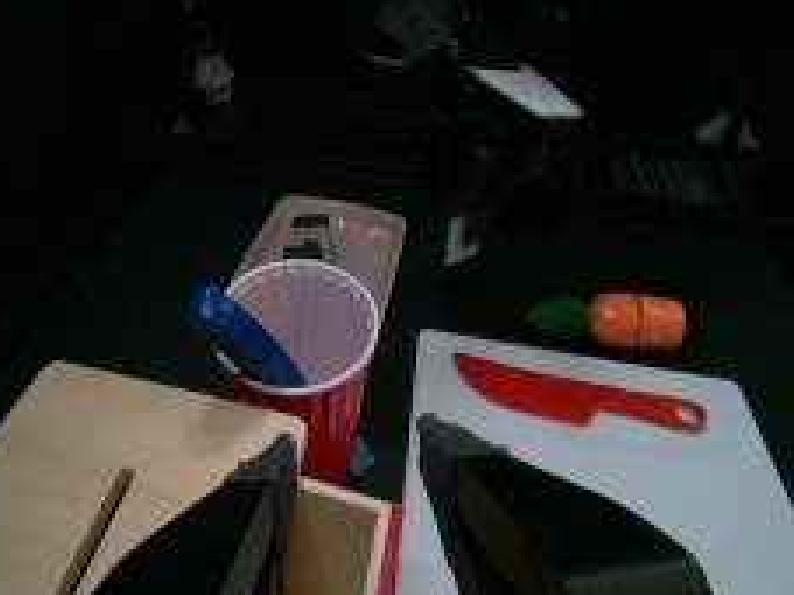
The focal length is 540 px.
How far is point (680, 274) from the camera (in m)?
0.539
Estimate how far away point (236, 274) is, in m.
0.524
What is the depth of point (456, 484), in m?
0.119
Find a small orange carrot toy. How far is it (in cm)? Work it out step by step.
Location: (634, 320)
Edges: (533, 322), (683, 322)
Span in pixels = 683 - 533 = 150 px
Physical span: about 12.1 cm
Distance = focal length * physical span / span in pixels = 540 * 12.1 / 150 = 43.6 cm
